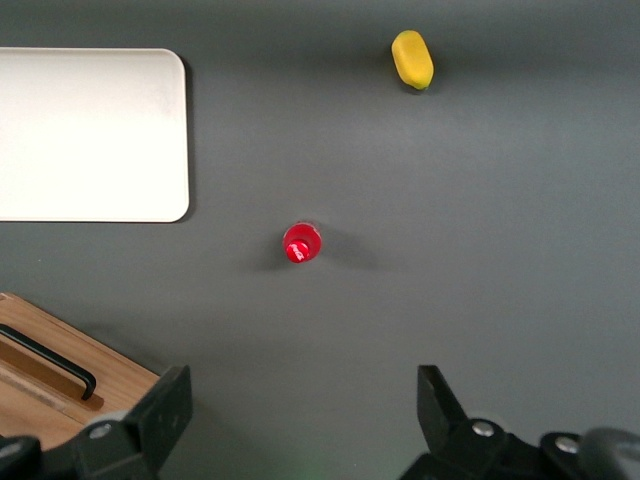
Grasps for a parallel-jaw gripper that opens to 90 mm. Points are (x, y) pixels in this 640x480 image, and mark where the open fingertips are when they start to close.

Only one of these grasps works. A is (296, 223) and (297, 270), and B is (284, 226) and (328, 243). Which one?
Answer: A

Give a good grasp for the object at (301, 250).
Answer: [[278, 236], [322, 254]]

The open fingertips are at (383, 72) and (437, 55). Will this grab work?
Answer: Yes

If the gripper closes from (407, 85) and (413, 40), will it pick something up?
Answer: No

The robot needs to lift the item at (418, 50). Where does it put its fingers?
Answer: [[389, 70], [431, 55]]

